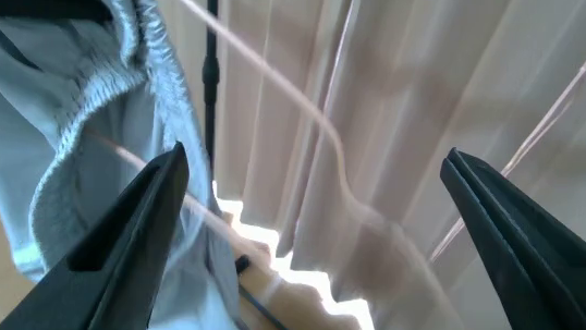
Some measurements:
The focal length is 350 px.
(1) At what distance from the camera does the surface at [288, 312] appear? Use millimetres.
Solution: 1054 millimetres
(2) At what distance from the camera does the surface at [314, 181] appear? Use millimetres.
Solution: 930 millimetres
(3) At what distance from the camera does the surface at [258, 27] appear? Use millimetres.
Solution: 772 millimetres
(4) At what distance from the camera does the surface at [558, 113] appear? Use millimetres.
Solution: 564 millimetres
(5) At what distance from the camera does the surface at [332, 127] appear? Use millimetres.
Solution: 805 millimetres
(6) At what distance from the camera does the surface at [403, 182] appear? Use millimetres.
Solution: 789 millimetres
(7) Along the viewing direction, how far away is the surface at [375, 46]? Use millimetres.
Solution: 671 millimetres
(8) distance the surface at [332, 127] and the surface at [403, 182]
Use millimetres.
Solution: 200 millimetres
